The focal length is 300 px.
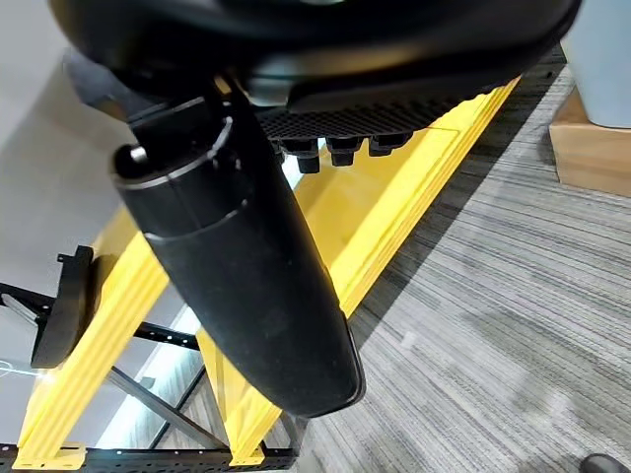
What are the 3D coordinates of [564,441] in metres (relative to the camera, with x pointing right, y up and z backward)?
(0.400, -0.316, -0.468)

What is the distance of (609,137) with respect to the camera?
47.2 cm

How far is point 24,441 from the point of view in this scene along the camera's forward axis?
39.6cm

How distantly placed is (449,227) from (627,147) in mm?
372

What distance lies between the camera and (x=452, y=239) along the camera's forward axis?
76.6cm

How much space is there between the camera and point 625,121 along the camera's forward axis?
0.42 metres

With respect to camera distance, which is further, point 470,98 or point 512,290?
point 512,290

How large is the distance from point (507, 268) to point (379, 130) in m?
0.70

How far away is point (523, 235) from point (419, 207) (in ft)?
0.83

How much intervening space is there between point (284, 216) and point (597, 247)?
73.0 centimetres

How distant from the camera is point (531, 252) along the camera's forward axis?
2.064 feet

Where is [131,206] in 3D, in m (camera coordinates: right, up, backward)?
(-0.035, 0.007, -0.058)

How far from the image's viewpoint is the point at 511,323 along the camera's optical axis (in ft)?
1.95

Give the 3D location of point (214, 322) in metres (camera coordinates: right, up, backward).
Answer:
(-0.023, -0.018, -0.070)

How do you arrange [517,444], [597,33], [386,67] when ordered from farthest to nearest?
[517,444] > [597,33] > [386,67]

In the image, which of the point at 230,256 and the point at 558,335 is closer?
the point at 230,256

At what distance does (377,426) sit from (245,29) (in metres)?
0.78

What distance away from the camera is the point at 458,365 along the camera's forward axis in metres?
0.62

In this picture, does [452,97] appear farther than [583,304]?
No

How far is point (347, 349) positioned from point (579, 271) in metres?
0.68

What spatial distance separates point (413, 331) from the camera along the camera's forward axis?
71.8 cm

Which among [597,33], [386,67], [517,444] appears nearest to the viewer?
[386,67]

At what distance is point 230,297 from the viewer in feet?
0.22
